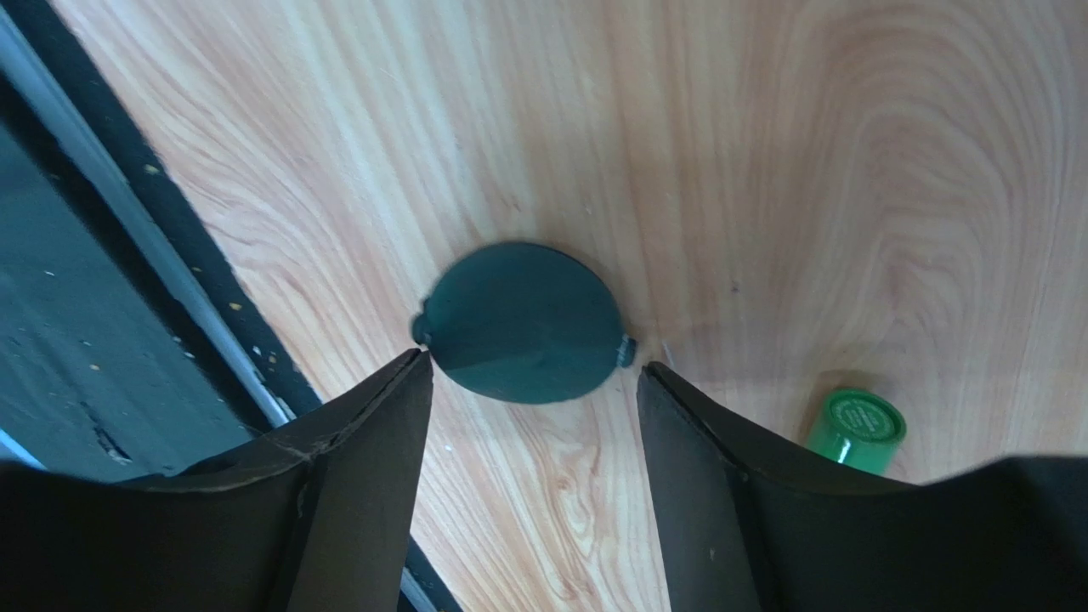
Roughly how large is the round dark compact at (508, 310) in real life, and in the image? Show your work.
Actual size ~ 5.1 cm
Endpoints: (461, 259), (585, 395)
Apparent size = sqrt((585 - 461)**2 + (395 - 259)**2) = 184 px
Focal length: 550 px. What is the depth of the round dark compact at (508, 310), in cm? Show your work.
Depth = focal length * actual size / apparent size = 550 * 5.1 / 184 = 15.2 cm
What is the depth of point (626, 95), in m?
0.111
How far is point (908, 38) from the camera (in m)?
0.096
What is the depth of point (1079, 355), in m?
0.124
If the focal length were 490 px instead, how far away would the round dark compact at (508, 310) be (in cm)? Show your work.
Depth = focal length * actual size / apparent size = 490 * 5.1 / 184 = 13.6 cm
